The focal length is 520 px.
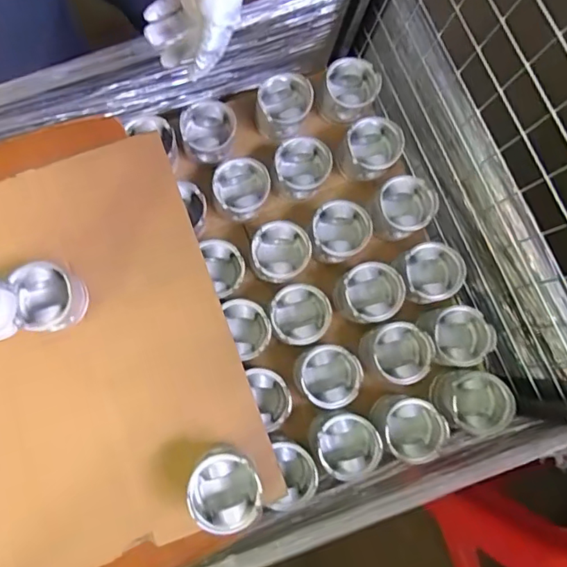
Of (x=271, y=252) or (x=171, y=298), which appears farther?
(x=271, y=252)

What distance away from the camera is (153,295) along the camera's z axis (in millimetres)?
759

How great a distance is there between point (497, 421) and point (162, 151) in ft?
2.120

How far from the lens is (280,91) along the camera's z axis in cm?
86.2

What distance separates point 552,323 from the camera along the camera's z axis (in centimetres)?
73.8

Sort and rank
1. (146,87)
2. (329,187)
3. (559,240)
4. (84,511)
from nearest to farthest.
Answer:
(559,240), (84,511), (146,87), (329,187)

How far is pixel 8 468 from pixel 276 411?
39.3cm

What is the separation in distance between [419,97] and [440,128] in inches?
2.38

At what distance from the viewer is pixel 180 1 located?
52.1 cm

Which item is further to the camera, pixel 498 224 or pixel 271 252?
pixel 271 252

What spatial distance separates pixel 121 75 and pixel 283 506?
676mm

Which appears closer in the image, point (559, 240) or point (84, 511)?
point (559, 240)

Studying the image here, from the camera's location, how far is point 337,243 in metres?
0.817

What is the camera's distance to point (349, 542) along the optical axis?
3.646ft

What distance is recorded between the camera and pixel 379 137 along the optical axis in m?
0.877

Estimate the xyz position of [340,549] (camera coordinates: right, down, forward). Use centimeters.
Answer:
(10.9, 53.5, 110.7)

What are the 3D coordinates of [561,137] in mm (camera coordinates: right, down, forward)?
(296, -159, 578)

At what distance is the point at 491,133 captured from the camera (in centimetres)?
69.2

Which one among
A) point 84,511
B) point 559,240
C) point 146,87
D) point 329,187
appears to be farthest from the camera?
point 329,187

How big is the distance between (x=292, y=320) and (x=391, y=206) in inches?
10.10

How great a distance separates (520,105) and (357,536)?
89.0cm

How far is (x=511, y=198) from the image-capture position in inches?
28.16

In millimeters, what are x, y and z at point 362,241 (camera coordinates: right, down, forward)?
(121, -68, 822)
